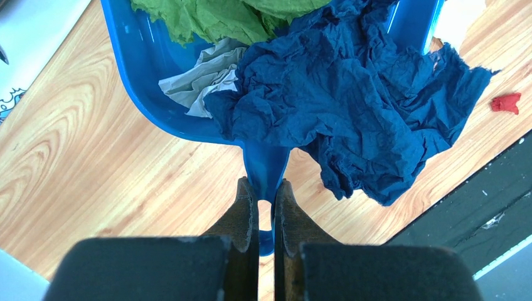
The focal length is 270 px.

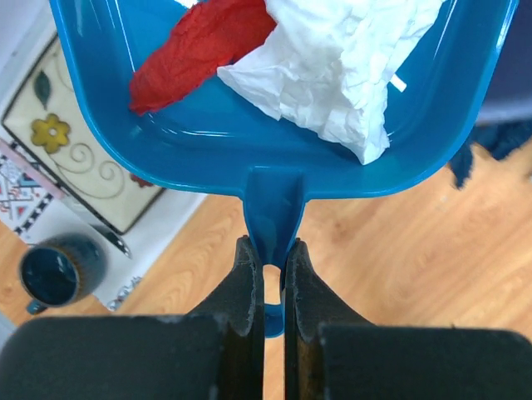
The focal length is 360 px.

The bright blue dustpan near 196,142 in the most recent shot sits 5in from the camera.
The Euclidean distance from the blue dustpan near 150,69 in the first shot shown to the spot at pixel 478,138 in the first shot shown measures 14in.
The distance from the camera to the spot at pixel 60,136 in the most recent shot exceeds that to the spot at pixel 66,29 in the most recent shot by 14in.
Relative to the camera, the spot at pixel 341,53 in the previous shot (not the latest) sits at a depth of 4in.
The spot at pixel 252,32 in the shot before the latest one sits 5in from the camera.
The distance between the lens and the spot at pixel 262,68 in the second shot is 4in.
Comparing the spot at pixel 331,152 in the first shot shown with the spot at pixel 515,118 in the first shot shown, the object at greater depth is the spot at pixel 515,118 in the first shot shown.
